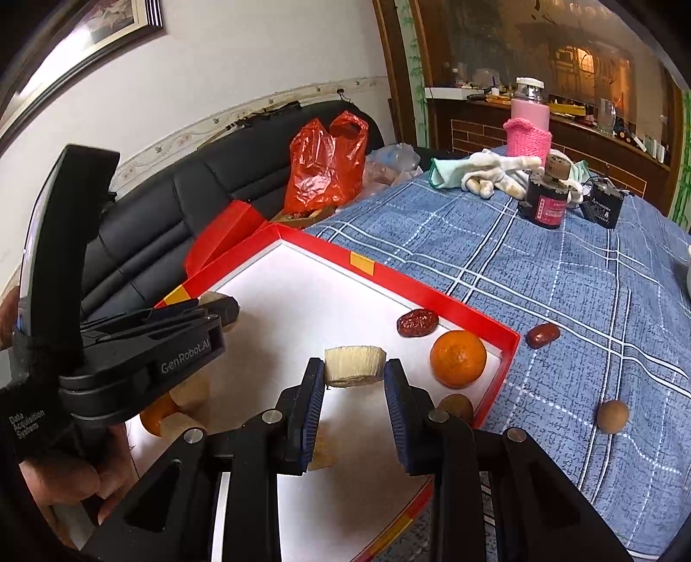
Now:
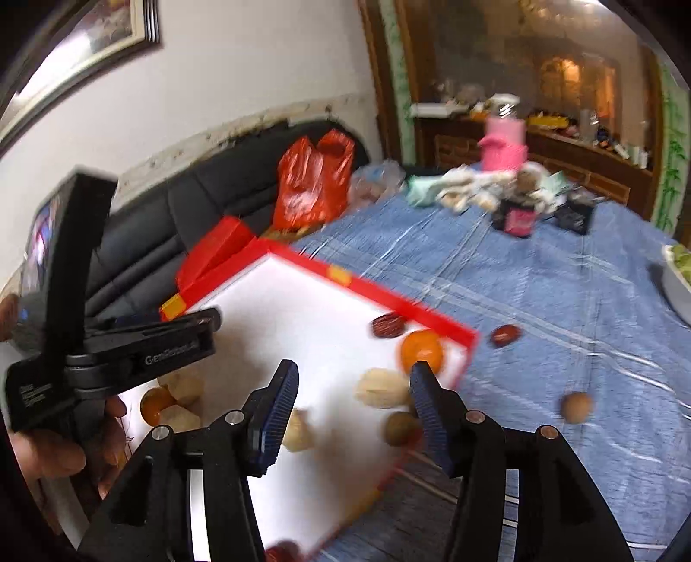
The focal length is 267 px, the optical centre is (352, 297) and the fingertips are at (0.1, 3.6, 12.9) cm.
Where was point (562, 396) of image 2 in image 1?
[597, 403]
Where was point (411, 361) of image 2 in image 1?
[447, 364]
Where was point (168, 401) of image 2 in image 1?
[170, 408]
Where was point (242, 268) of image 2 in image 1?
[252, 254]
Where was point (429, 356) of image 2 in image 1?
[467, 359]
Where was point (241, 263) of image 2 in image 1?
[251, 249]
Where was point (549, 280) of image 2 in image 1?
[581, 276]
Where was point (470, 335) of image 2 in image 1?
[506, 335]
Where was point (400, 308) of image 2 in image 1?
[429, 303]
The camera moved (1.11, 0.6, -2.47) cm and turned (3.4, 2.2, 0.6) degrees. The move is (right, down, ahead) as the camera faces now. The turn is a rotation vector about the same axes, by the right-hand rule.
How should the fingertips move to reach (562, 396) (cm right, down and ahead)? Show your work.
Match in image 1: (597, 403)
Lens distortion: too large to triangulate
Estimated depth ≈ 14.1 cm
Right of the camera ≈ 15.5 cm
Down from the camera ≈ 7.3 cm
Offset = (right, down, depth) − fingertips = (15.5, 7.3, 14.1) − (0.1, 3.6, 12.9) = (15.4, 3.7, 1.2) cm
Between the fingers? no
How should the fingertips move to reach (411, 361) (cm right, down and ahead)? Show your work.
Match in image 1: (447, 364)
Lens distortion: too large to triangulate
Estimated depth ≈ 16.4 cm
Right of the camera ≈ 3.8 cm
Down from the camera ≈ 4.0 cm
Offset = (right, down, depth) − fingertips = (3.8, 4.0, 16.4) − (0.1, 3.6, 12.9) = (3.7, 0.4, 3.5) cm
Between the fingers? no
